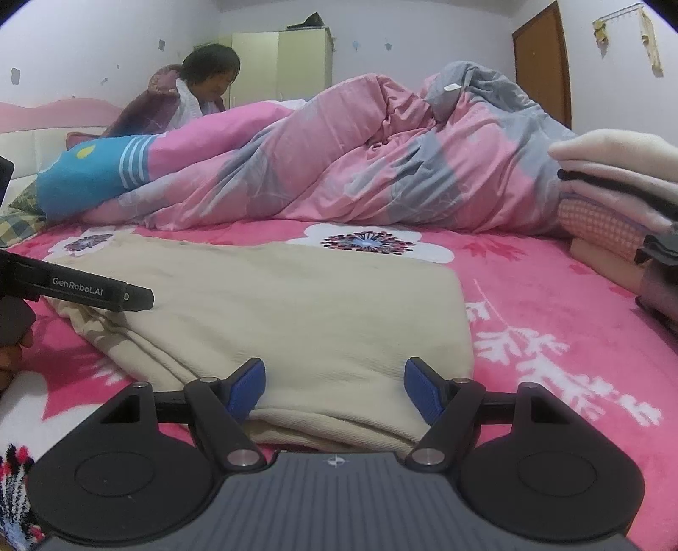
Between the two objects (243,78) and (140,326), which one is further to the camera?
(243,78)

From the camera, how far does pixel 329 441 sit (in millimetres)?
112

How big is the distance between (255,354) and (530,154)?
0.632m

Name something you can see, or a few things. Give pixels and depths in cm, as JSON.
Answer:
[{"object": "bed", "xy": [551, 323], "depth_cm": 21.3}]

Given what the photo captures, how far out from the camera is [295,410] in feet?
0.383

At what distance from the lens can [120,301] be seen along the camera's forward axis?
0.165 meters

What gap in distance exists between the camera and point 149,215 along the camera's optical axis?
1.931 ft

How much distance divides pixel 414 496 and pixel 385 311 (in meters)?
0.137

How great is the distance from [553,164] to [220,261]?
602mm

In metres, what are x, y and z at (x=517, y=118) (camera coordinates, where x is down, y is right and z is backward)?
(-0.399, 0.416, -0.565)

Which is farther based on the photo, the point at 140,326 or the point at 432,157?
the point at 432,157

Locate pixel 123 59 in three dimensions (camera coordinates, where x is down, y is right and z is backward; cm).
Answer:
(-129.0, -118.0, -109.0)

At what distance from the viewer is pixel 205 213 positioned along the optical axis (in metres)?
0.547

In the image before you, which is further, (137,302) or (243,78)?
(243,78)

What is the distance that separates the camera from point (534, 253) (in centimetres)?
43.6

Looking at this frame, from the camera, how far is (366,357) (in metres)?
0.148

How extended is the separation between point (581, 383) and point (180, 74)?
4.424ft

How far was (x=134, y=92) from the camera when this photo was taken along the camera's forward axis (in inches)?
49.65
